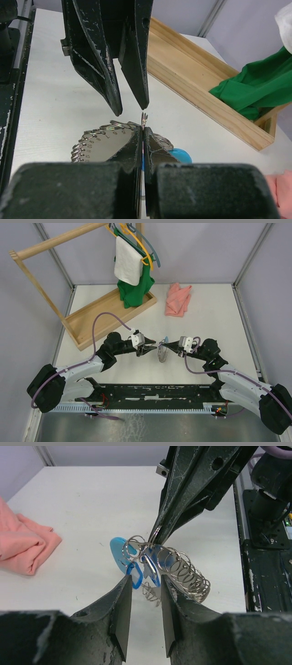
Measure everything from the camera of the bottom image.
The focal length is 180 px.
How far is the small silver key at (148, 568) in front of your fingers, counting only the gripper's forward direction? ~1.6 cm
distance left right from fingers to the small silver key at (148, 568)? 0.2 cm right
